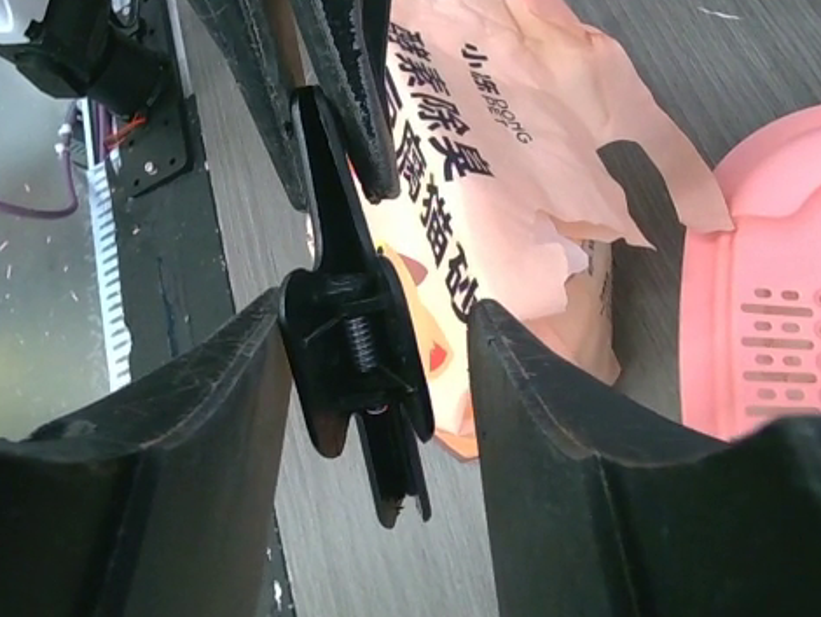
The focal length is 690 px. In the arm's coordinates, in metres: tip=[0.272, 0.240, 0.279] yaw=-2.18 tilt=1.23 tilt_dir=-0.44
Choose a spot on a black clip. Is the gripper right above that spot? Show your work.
Black clip: at (344, 311)
Where the gripper would land: (379, 307)
Gap right in the picture ≈ 0.001 m
Gap up in the picture ≈ -0.004 m
Picture right, in the arm's axes = (cos(yaw), sin(yaw)) = (cos(-2.18), sin(-2.18)) = (-0.572, -0.820)
Picture up, in the arm's axes = (-sin(yaw), cos(yaw)) = (0.820, -0.572)
Move = gap right · picture right + gap up · picture up = 0.001 · (-0.572, -0.820) + (-0.004) · (0.820, -0.572) = (-0.004, 0.001) m
Target = tip + move = (0.272, 0.240) + (-0.004, 0.001) = (0.268, 0.241) m
Length of the move = √((-0.004)² + 0.001²) = 0.004 m
Lined up (within 0.02 m)? 0.004 < 0.02, so yes
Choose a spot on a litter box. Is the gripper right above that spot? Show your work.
Litter box: at (786, 325)
Where the gripper would land: (379, 307)
Gap right in the picture ≈ 0.094 m
Gap up in the picture ≈ 0.017 m, after correcting for the viewing angle (in raw pixels, the point is below the landing spot)
Picture right, in the arm's axes = (cos(yaw), sin(yaw)) = (cos(-2.18), sin(-2.18)) = (-0.572, -0.820)
Picture up, in the arm's axes = (-sin(yaw), cos(yaw)) = (0.820, -0.572)
Move = gap right · picture right + gap up · picture up = 0.094 · (-0.572, -0.820) + 0.017 · (0.820, -0.572) = (-0.040, -0.087) m
Target = tip + move = (0.272, 0.240) + (-0.040, -0.087) = (0.232, 0.153) m
Length of the move = √((-0.040)² + (-0.087)²) = 0.096 m
Lined up (within 0.02 m)? 0.096 ≥ 0.02, so no
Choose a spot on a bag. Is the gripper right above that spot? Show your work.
Bag: at (507, 93)
Where the gripper would land: (379, 307)
Gap right in the picture ≈ -0.008 m, after correcting for the viewing angle (in raw pixels, the point is right of the landing spot)
Gap up in the picture ≈ 0.131 m
Picture right, in the arm's axes = (cos(yaw), sin(yaw)) = (cos(-2.18), sin(-2.18)) = (-0.572, -0.820)
Picture up, in the arm's axes = (-sin(yaw), cos(yaw)) = (0.820, -0.572)
Move = gap right · picture right + gap up · picture up = -0.008 · (-0.572, -0.820) + 0.131 · (0.820, -0.572) = (0.112, -0.068) m
Target = tip + move = (0.272, 0.240) + (0.112, -0.068) = (0.384, 0.172) m
Length of the move = √(0.112² + (-0.068)²) = 0.131 m
Lined up (within 0.02 m)? 0.131 ≥ 0.02, so no
